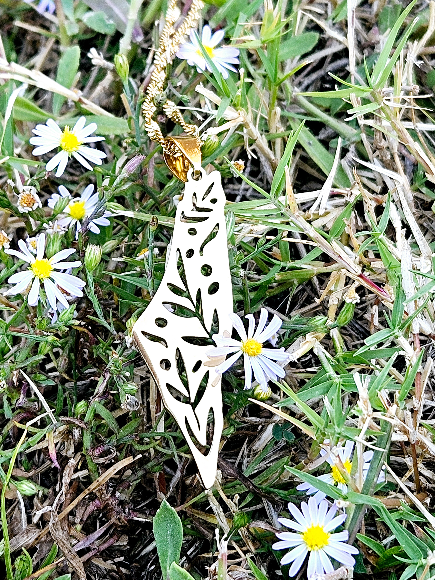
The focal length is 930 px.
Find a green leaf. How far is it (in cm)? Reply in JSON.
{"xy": [283, 163], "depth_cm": 17.1}
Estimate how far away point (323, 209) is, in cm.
18.2
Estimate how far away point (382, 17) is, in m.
0.21
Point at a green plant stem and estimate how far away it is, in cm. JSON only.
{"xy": [370, 478], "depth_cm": 14.9}
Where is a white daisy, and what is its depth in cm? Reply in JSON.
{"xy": [336, 472], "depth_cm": 15.7}
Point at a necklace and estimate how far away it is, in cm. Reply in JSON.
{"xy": [188, 275], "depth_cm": 16.8}
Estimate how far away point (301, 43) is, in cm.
20.3
